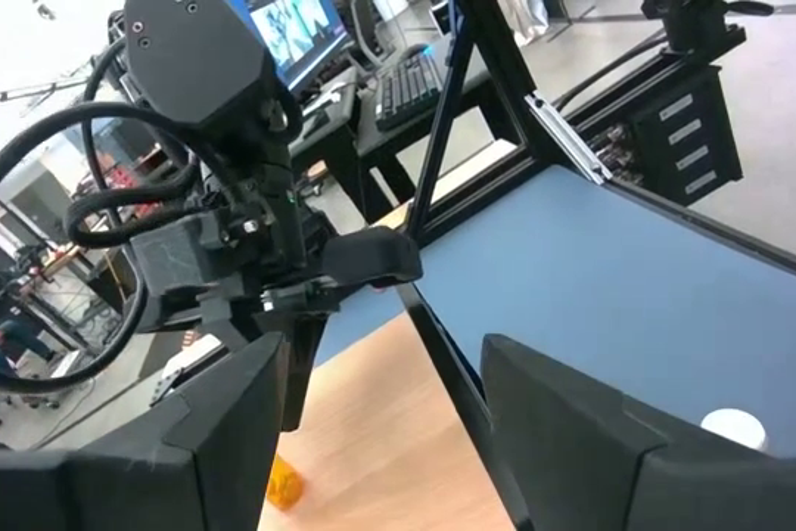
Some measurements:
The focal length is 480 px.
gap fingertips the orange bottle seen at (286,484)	7 in
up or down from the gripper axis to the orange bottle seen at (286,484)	down
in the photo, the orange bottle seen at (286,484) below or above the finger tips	below
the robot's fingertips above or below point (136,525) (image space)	above
